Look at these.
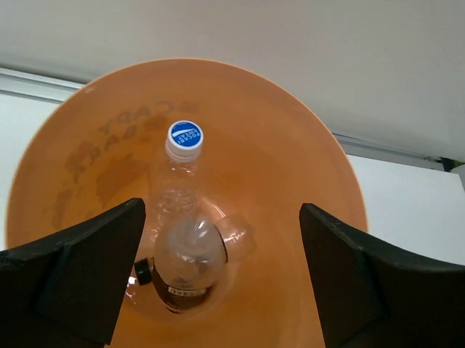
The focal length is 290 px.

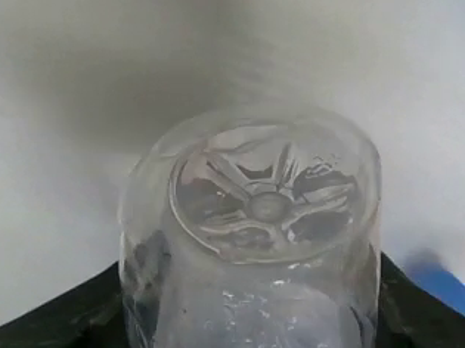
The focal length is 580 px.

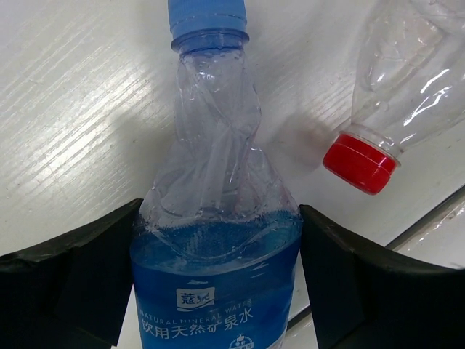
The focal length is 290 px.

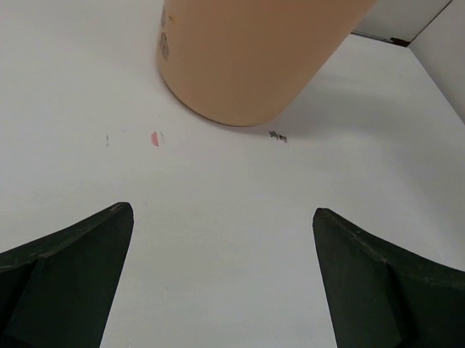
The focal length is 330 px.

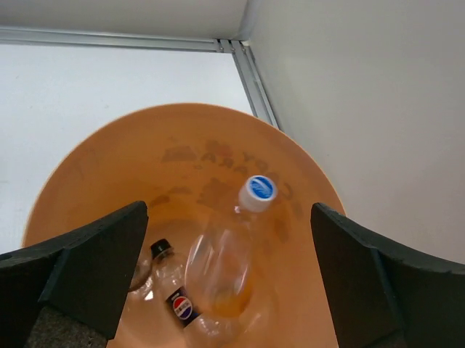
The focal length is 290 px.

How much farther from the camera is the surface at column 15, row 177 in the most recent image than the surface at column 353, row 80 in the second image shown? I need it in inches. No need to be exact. 8
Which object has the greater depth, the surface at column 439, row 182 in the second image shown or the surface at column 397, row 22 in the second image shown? surface at column 439, row 182 in the second image shown
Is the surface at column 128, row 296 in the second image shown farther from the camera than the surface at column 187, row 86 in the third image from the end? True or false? False
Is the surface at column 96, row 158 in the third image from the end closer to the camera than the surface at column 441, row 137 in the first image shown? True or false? True
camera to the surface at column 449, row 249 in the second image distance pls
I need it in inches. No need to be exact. 11
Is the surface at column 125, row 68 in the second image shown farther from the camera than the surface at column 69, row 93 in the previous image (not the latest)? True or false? False
